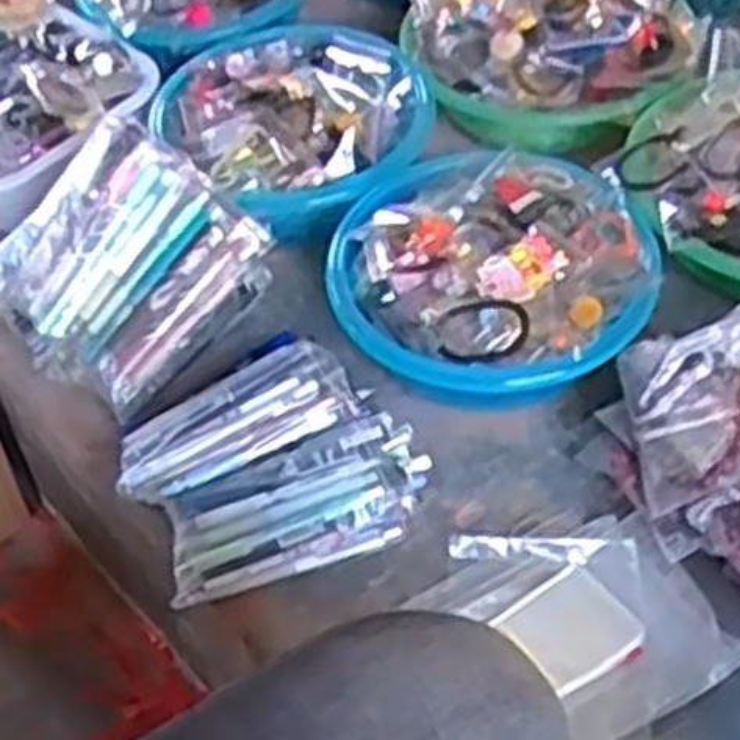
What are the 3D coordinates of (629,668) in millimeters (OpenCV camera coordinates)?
(157, 181, 735)

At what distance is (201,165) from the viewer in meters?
0.934

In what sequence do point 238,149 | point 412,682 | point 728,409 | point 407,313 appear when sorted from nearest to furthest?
point 412,682 → point 728,409 → point 407,313 → point 238,149

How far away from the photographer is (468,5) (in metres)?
1.018

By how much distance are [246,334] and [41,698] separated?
0.345 m

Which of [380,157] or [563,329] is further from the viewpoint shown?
[380,157]

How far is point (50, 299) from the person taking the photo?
845mm

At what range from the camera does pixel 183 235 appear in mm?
875

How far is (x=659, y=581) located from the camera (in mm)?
770

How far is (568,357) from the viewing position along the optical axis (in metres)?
0.815

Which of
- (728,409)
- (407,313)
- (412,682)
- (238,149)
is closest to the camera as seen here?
(412,682)

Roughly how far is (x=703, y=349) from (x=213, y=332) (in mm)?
351

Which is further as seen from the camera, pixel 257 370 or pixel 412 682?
pixel 257 370

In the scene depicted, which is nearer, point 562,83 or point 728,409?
point 728,409

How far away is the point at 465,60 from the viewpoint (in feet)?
3.289

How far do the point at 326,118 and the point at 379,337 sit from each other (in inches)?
8.09

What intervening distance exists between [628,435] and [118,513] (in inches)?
14.15

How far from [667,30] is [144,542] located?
1.918 ft

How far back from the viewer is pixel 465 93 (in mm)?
1007

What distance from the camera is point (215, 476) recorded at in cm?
79.4

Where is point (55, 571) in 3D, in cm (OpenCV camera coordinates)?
(-26.9, 17.2, 101.2)

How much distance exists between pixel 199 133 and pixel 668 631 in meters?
0.508

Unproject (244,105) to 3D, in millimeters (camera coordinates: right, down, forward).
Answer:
(-98, -204, 957)
